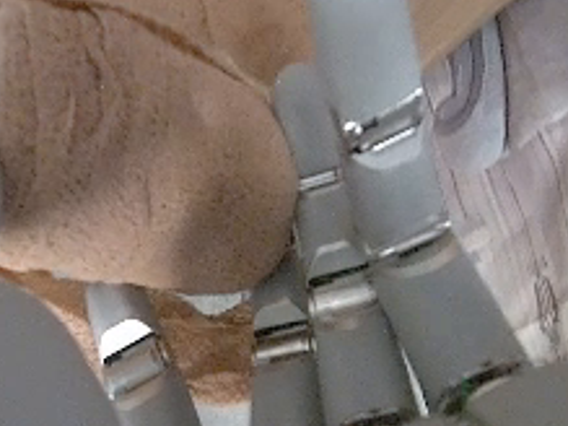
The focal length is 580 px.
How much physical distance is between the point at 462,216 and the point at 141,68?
1.937ft

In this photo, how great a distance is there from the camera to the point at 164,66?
107 millimetres

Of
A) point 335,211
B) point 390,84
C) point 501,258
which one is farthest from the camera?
point 501,258

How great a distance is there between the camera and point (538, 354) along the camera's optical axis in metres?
0.538

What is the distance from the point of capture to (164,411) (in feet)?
0.405

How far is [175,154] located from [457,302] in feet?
0.175

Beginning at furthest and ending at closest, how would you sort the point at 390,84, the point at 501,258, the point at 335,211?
1. the point at 501,258
2. the point at 335,211
3. the point at 390,84

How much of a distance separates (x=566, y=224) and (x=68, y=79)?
53.9 cm

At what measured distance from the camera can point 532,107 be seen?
619mm

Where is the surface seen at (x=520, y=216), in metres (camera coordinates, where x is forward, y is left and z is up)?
(0.604, -0.222, -0.009)

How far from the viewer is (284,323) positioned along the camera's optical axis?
127 millimetres

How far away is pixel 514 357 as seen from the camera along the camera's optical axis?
0.291 ft

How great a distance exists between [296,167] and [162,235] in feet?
0.109

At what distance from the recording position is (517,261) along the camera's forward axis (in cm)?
59.3

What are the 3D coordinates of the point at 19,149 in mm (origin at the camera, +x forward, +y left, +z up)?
(86, 41, 9)

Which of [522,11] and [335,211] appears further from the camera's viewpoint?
[522,11]

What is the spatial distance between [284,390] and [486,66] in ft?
2.037

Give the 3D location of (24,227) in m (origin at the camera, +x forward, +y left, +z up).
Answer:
(0.091, 0.043, -0.002)

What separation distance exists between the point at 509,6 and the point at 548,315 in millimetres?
305

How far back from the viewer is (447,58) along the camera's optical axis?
28.64 inches

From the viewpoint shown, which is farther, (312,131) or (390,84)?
(312,131)

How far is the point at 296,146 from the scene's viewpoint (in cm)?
12.7
